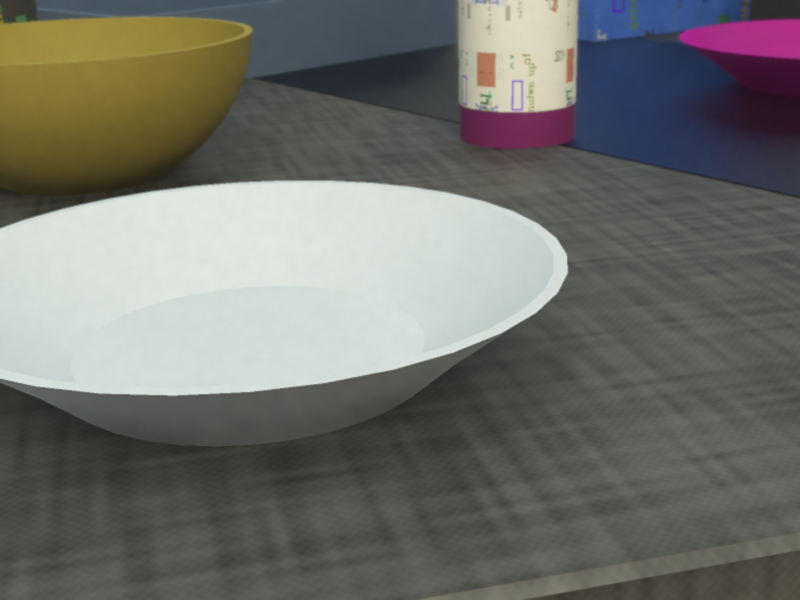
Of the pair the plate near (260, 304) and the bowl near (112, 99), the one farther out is the bowl.
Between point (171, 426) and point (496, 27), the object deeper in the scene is point (496, 27).
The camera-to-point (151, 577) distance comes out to 7 inches.
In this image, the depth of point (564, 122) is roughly 18 inches.
